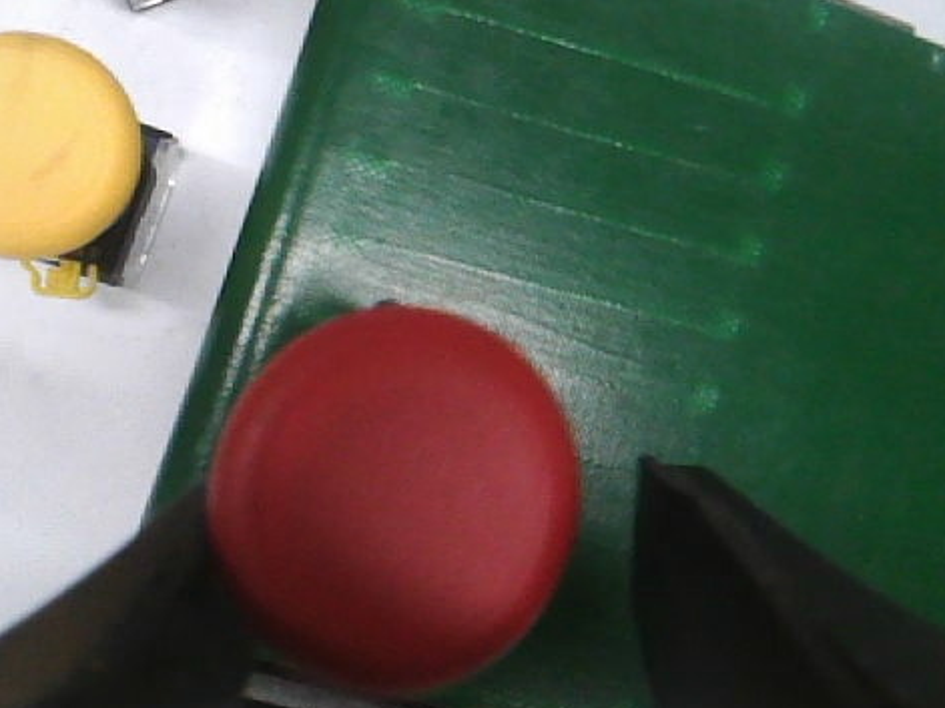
If the red button seen at (394, 482) is struck on the side facing away from the yellow button seen at (25, 131), which way does it get knocked from the camera's view, left or right?
Options: right | left
-> left
Taking horizontal pixel position as a number rising toward the right, does the red button seen at (394, 482) score lower than the yellow button seen at (25, 131)?
Options: no | yes
-> no
